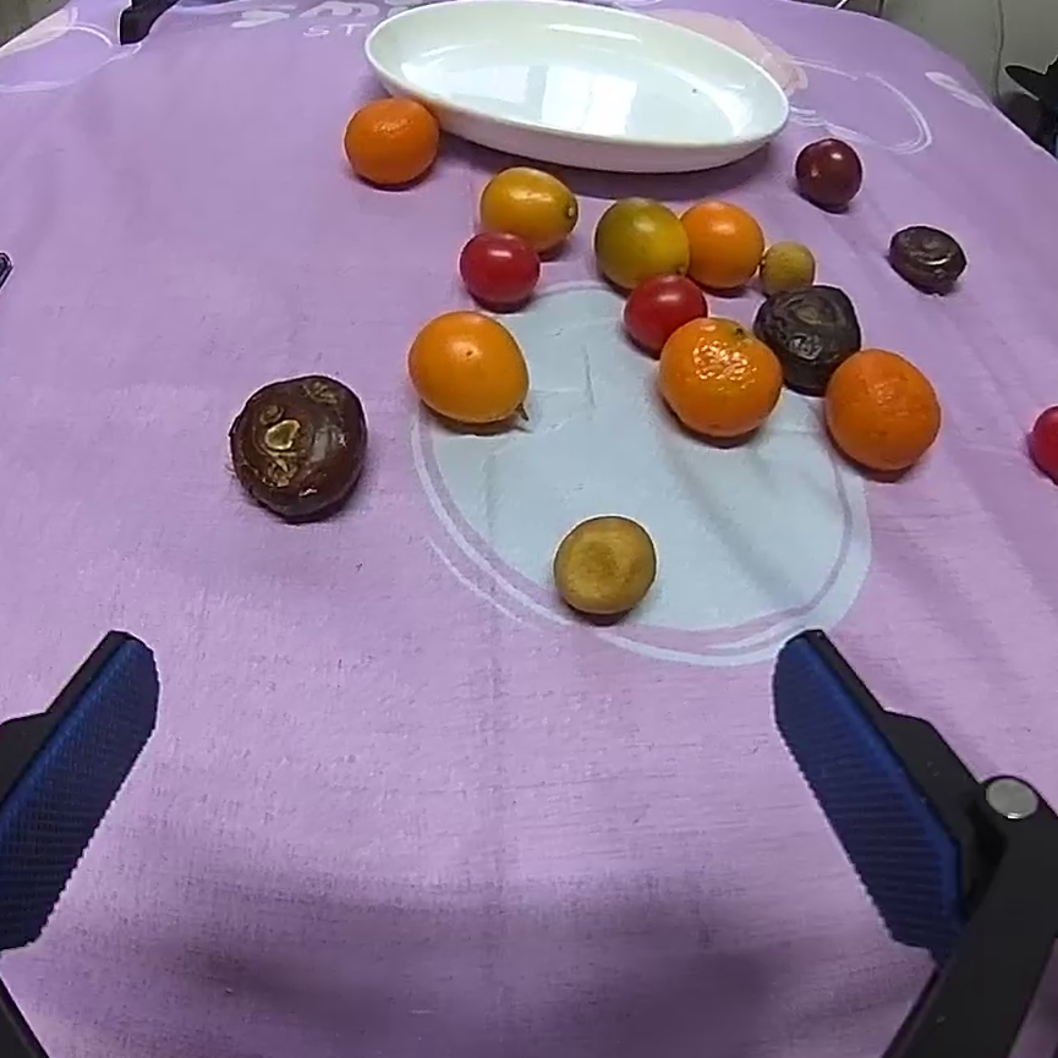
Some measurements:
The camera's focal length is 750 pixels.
The way the fruits must go, vertically in the frame, to land at the white plate at column 580, row 85 is up.
the fruits is the destination; in depth from the camera, the white plate at column 580, row 85 goes closer
